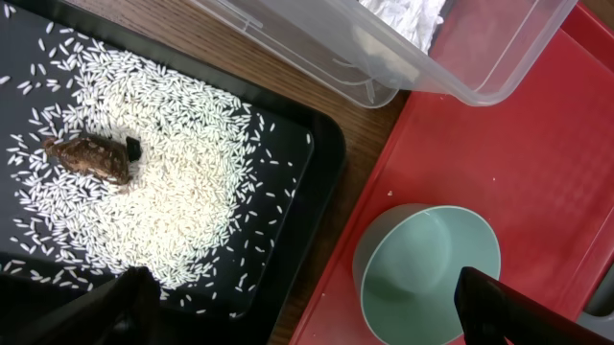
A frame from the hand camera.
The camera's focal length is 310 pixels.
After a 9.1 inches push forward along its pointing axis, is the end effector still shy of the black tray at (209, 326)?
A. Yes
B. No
B.
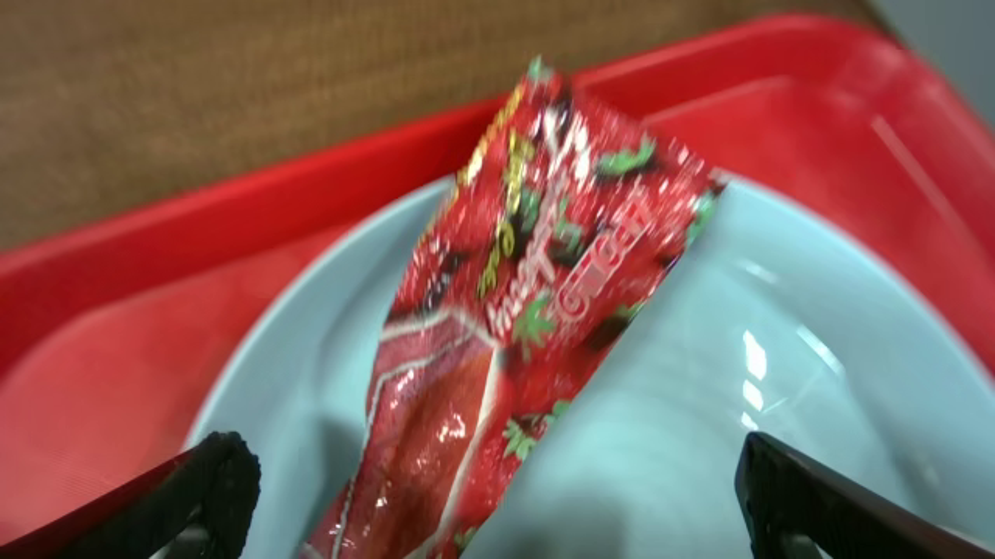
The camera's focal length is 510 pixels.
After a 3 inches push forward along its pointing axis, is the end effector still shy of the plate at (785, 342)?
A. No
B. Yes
A.
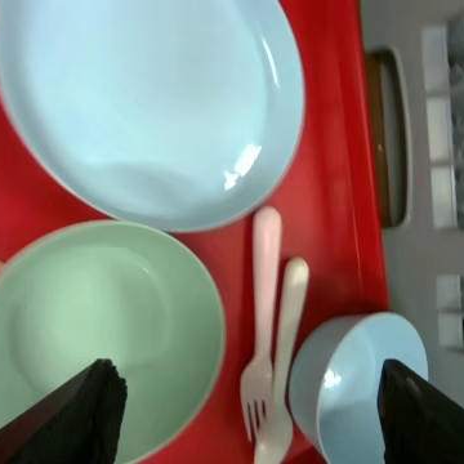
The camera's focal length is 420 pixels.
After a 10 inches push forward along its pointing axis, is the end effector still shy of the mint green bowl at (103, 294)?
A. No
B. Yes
A.
